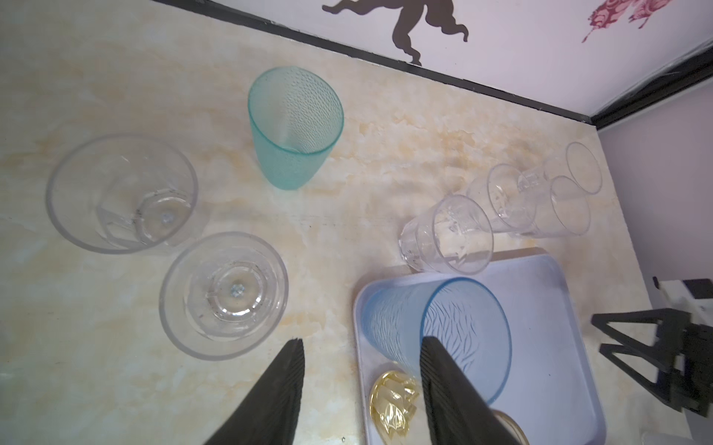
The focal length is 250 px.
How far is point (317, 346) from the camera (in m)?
0.274
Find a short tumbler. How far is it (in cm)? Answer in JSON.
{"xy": [298, 99], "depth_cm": 24.0}
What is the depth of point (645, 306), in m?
0.508
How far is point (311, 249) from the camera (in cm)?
29.9
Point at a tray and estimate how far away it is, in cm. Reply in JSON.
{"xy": [548, 397], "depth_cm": 36.3}
